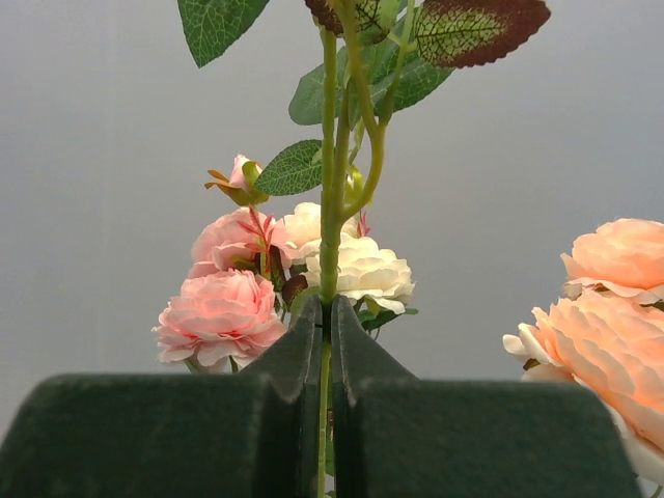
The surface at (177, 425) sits 3 centimetres from the camera.
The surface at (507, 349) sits 18 centimetres from the camera.
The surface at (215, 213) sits 58 centimetres from the camera.
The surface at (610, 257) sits 19 centimetres from the camera.
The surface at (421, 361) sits 57 centimetres from the camera.
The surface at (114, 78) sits 57 centimetres from the camera.
